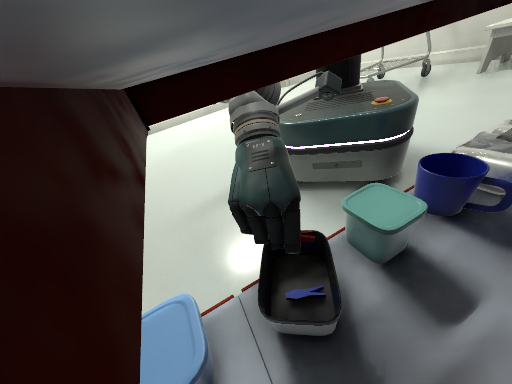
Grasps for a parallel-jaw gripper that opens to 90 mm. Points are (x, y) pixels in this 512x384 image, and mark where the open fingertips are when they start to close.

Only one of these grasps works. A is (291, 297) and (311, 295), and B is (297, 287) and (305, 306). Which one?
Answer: B

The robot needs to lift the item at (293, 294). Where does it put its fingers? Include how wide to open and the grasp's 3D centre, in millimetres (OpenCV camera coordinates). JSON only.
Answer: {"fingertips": [[303, 284], [310, 308]], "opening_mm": 33, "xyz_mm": [73, 150, 267]}

